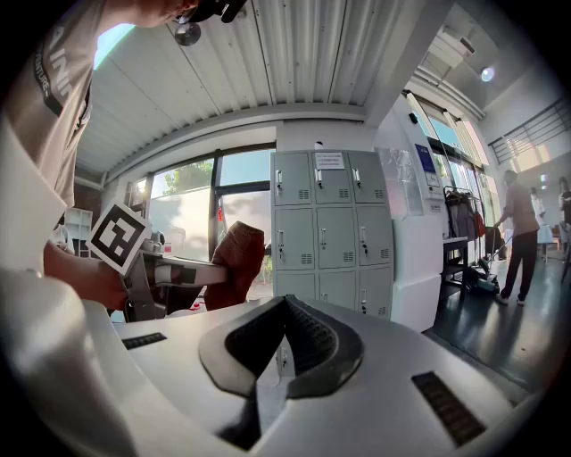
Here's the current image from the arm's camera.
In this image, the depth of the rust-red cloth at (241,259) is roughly 18.0 cm.
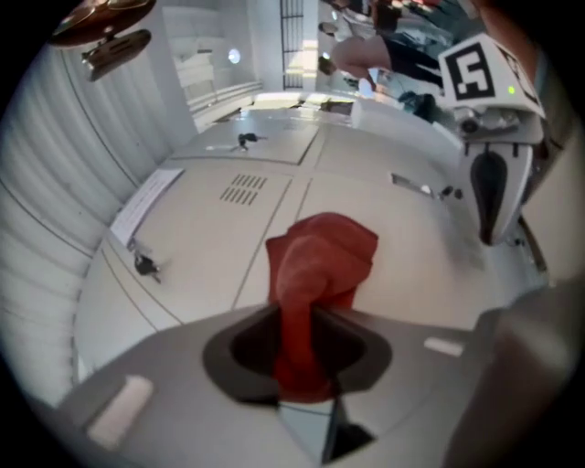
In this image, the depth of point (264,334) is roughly 7.1 cm.
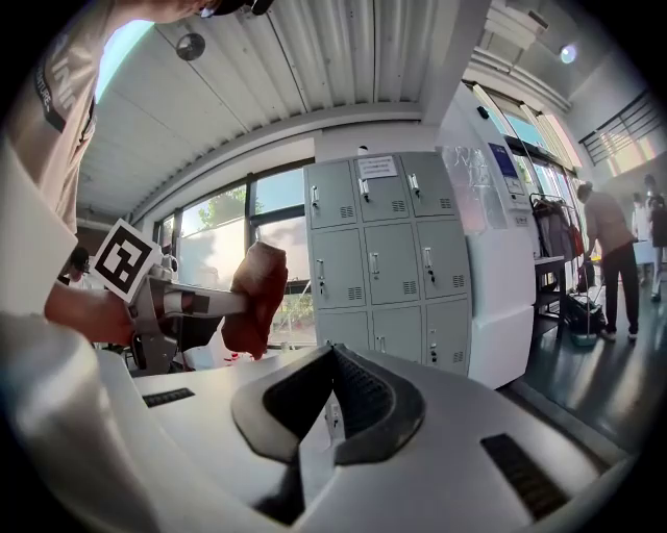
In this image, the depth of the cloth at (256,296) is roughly 18.9 cm.
